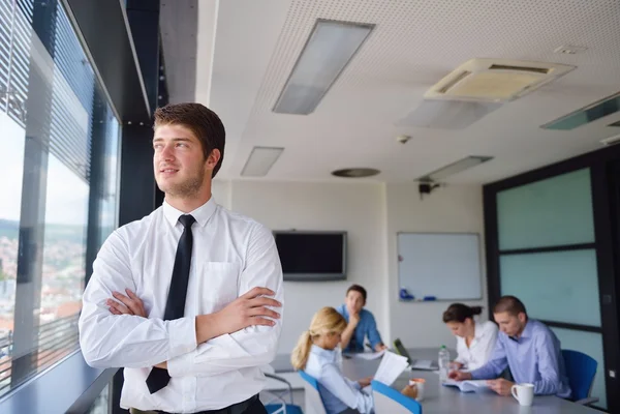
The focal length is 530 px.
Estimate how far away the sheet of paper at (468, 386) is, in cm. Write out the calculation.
Edge pixels: (443, 385), (488, 386)
True span ≈ 29.3 cm
Span in pixels = √((488 − 443)² + (386 − 385)²) = 45 px
Distance = focal length × true span ÷ span in pixels = 530 × 29.3 ÷ 45 = 345.1 cm
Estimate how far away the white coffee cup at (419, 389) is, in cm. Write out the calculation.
Edge pixels: (417, 378), (417, 400)
True span ≈ 14.1 cm
Span in pixels = 400 − 378 = 22 px
Distance = focal length × true span ÷ span in pixels = 530 × 14.1 ÷ 22 = 339.7 cm
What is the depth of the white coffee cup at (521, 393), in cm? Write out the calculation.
Edge pixels: (511, 393), (534, 393)
True span ≈ 13.1 cm
Span in pixels = 534 − 511 = 23 px
Distance = focal length × true span ÷ span in pixels = 530 × 13.1 ÷ 23 = 301.9 cm
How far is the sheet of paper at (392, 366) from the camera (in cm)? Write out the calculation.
Edge pixels: (398, 354), (385, 384)
True span ≈ 21.6 cm
Span in pixels = √((398 − 385)² + (384 − 354)²) = 33 px
Distance = focal length × true span ÷ span in pixels = 530 × 21.6 ÷ 33 = 346.9 cm
